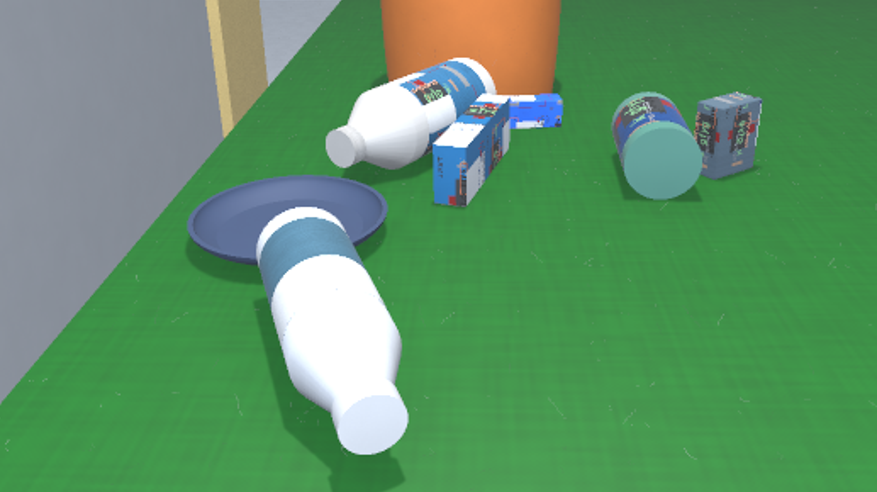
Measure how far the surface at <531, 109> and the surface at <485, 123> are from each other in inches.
approx. 5.3 in
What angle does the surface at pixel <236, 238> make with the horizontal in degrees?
approx. 0°
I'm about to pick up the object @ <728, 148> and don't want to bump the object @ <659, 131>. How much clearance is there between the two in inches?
approx. 0.2 in
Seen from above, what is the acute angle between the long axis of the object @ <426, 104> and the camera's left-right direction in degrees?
approx. 55°
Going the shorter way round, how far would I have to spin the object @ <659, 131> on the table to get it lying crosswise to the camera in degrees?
approx. 85°
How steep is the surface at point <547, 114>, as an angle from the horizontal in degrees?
approx. 90°
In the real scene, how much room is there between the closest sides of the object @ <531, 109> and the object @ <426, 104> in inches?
approx. 0.5 in
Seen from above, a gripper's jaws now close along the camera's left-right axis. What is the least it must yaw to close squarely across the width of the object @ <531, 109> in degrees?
approx. 86°
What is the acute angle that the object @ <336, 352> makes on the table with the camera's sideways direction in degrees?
approx. 71°
